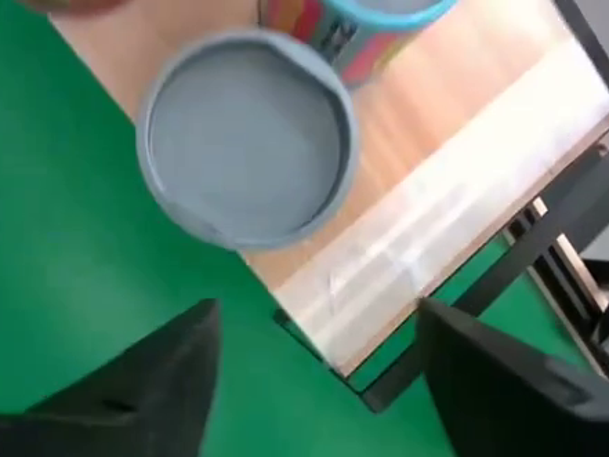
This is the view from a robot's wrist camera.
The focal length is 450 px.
> Which gripper-frame move puts the fingers right at the can @ (359, 32)? In cm, please.
1.4 centimeters right, 6.9 centimeters up, 6.8 centimeters forward
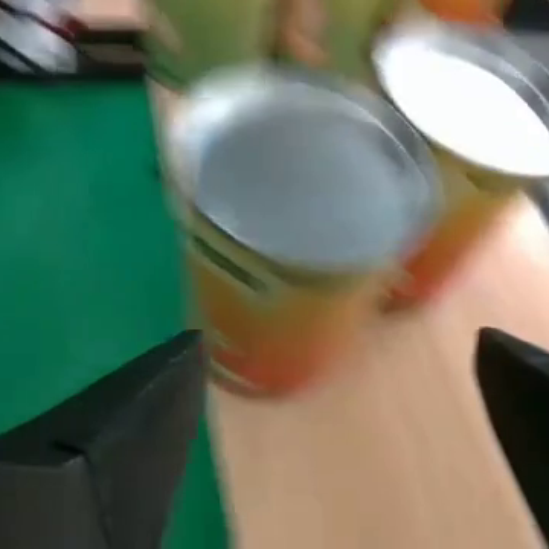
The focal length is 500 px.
> Which gripper-frame move puts the fingers right at the can @ (302, 166)? In cm, please.
1.1 centimeters left, 3.4 centimeters up, 4.1 centimeters forward
